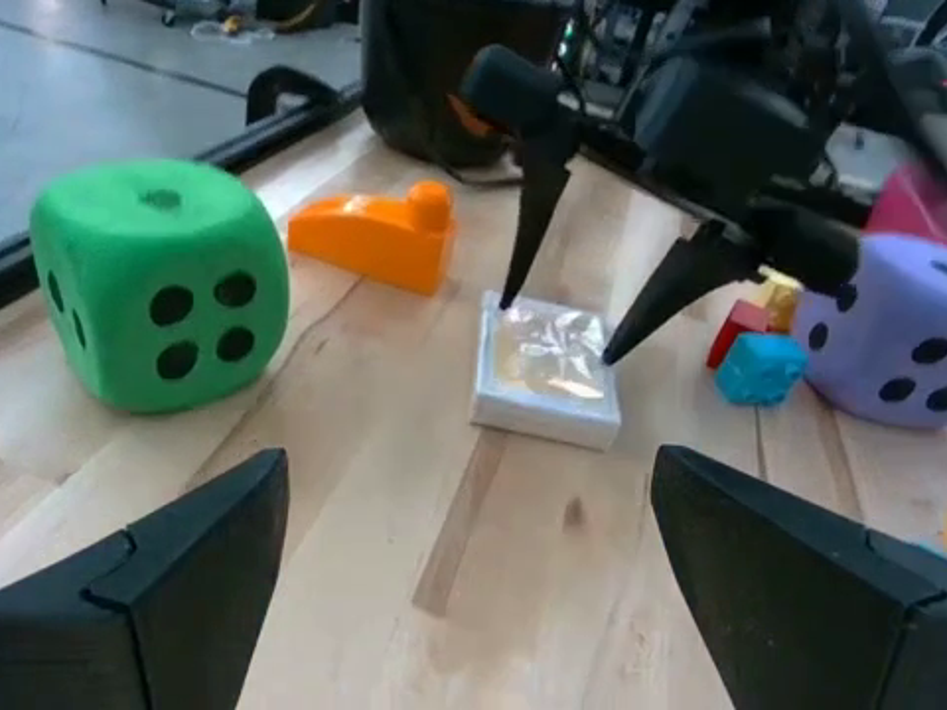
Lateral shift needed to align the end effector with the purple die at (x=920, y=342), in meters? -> 0.235 m right
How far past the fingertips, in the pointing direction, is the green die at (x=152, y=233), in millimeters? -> 126 mm
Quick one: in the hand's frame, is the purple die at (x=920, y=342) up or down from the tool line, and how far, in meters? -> 0.042 m down
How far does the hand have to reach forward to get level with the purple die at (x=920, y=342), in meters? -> 0.200 m
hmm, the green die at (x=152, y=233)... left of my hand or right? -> Left
